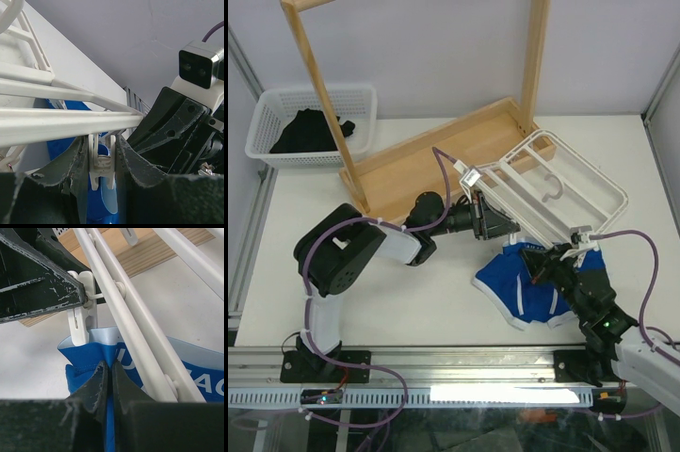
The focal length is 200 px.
The camera sees the small white clip near (x=106, y=161) at a depth of 138 mm.
From where the picture was taken, the point at (x=106, y=27) is about 600 mm away.
Comparing the point at (x=70, y=9) with the point at (x=160, y=146), the nearer to the camera is the point at (x=160, y=146).
